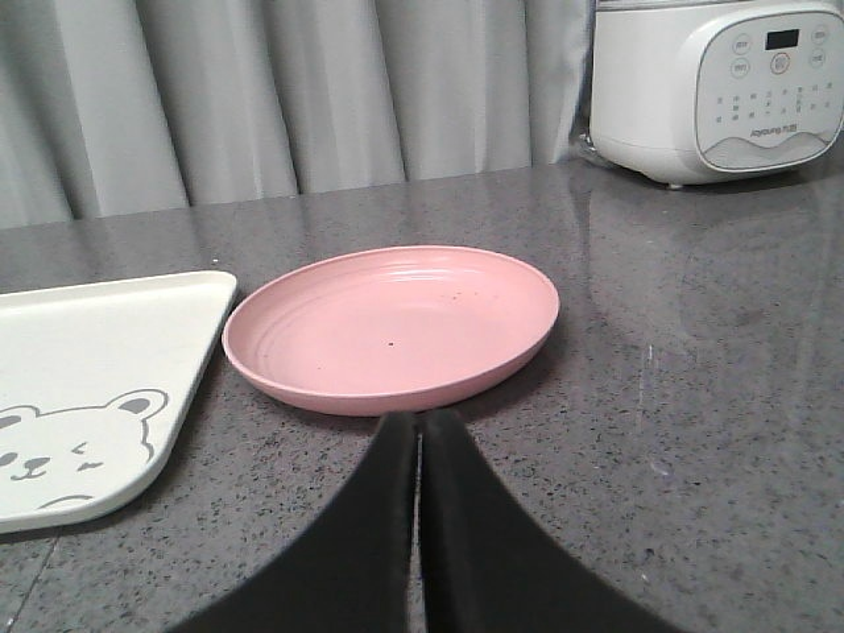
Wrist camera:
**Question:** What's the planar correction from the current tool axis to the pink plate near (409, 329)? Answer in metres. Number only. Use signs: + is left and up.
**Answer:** 0.005, -0.095

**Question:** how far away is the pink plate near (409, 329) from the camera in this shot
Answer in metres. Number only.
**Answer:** 0.410

